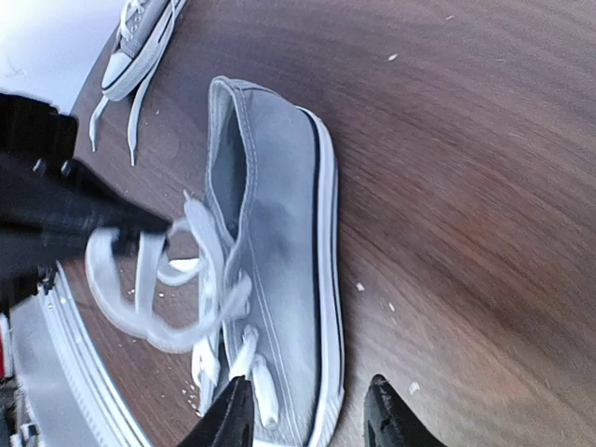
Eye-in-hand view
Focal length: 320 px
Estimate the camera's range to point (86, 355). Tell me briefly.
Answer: About 13.1 inches from the camera.
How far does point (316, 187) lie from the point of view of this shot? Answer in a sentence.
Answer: Its depth is about 6.6 inches.
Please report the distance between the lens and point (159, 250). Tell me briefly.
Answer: Roughly 4.4 inches.
